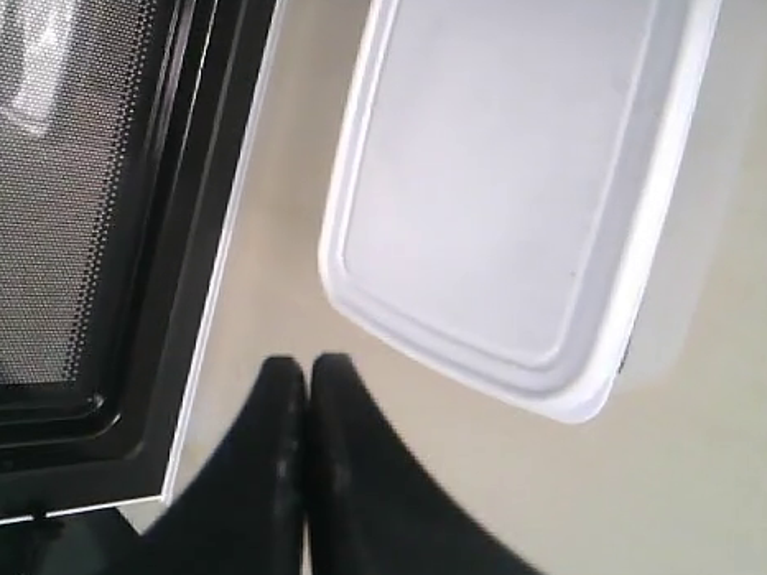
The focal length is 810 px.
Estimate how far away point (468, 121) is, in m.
0.289
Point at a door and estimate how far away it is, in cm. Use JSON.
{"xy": [18, 150], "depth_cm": 41.3}
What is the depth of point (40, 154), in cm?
42.0
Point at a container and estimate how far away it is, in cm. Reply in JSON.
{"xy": [527, 116], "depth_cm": 27.0}
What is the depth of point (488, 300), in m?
0.273
